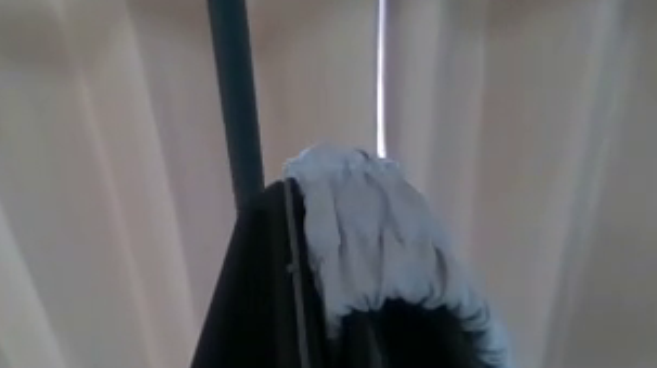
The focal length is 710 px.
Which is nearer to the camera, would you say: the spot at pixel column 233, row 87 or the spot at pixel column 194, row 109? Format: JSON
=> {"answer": "spot at pixel column 233, row 87"}
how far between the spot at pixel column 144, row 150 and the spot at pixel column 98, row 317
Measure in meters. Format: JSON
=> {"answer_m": 0.263}
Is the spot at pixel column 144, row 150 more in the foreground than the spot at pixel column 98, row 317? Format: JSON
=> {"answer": true}
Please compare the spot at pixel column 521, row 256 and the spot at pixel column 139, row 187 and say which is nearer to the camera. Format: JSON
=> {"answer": "spot at pixel column 139, row 187"}
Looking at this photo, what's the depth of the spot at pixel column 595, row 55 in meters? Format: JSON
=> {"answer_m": 0.701}
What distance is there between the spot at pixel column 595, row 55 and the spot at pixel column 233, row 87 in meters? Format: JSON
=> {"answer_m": 0.450}
